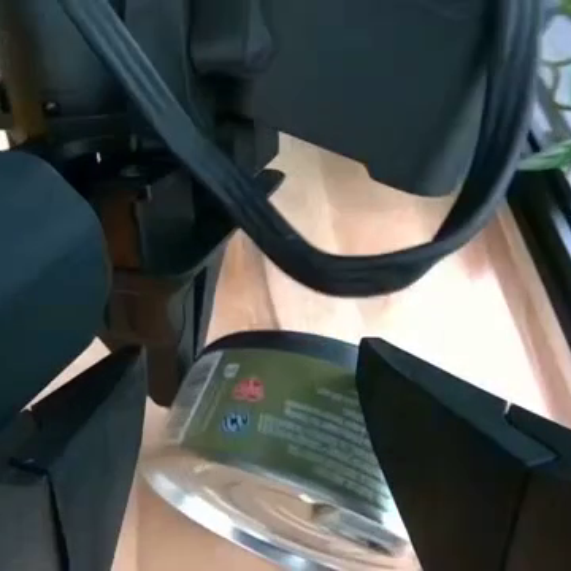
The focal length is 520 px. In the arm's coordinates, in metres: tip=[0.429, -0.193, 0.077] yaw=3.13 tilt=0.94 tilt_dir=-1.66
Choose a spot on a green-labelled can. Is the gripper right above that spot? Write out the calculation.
Green-labelled can: at (286, 436)
Where the gripper would land: (251, 401)
Offset right in the picture ≈ 0.007 m
Offset up in the picture ≈ -0.009 m
Picture right, in the arm's axes = (cos(yaw), sin(yaw)) = (cos(3.13), sin(3.13)) = (-1.000, 0.012)
Picture up, in the arm's axes = (-sin(yaw), cos(yaw)) = (-0.012, -1.000)
Move = offset right × picture right + offset up × picture up = 0.007 × (-1.000, 0.012) + (-0.009) × (-0.012, -1.000) = (-0.007, 0.009) m
Goal = tip + move = (0.429, -0.193) + (-0.007, 0.009) = (0.422, -0.184) m
Distance to move = √((-0.007)² + 0.009²) = 0.011 m
Lined up (within 0.02 m)? 0.011 < 0.02, so yes
